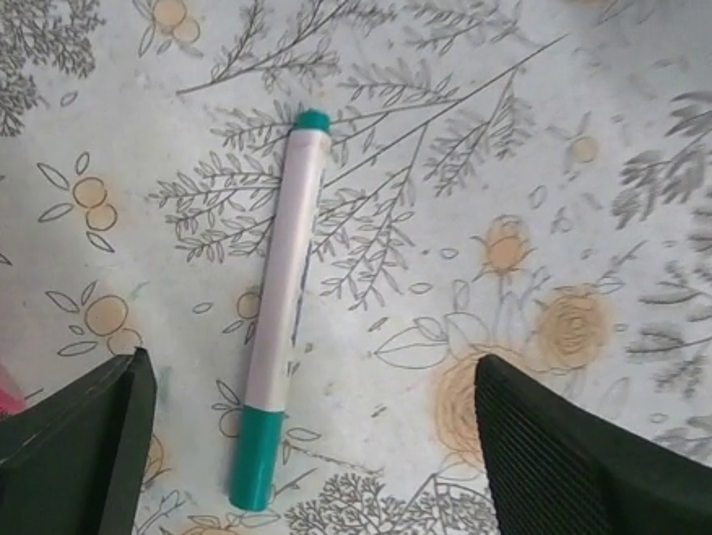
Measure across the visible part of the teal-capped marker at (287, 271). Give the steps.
Actual size ≈ 12.3 cm
Edge pixels: (247, 510), (314, 110)
Size in the image = √((314 − 247)² + (510 − 110)²) = 406 px
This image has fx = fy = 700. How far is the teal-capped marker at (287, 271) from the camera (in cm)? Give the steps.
Depth = focal length × actual size ÷ size in the image = 700 × 12.3 ÷ 406 = 21.2 cm
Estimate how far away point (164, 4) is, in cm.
21.5
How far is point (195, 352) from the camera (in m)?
0.215
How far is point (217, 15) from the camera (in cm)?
21.9
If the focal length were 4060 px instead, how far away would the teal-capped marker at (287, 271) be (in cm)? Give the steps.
Depth = focal length × actual size ÷ size in the image = 4060 × 12.3 ÷ 406 = 123.0 cm
